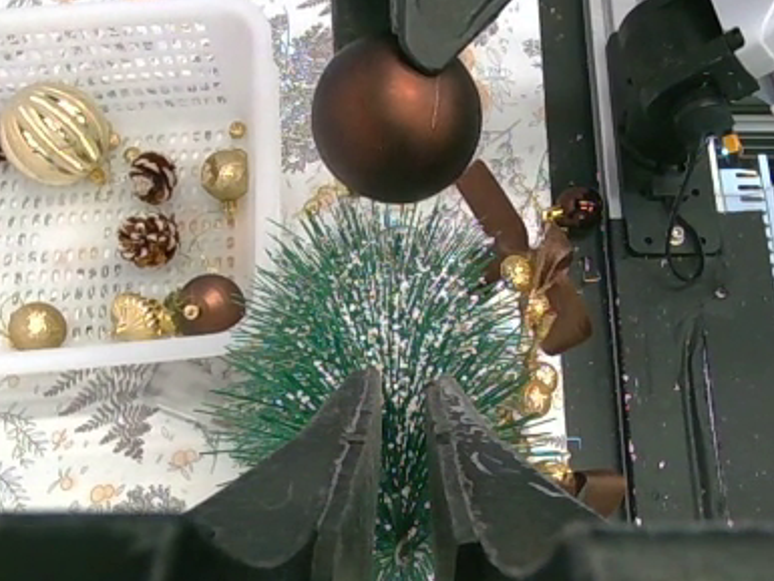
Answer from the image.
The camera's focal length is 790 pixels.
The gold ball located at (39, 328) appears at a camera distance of 543 mm.
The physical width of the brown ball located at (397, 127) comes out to 46 mm.
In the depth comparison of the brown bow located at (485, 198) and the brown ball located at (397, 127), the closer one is the brown ball.
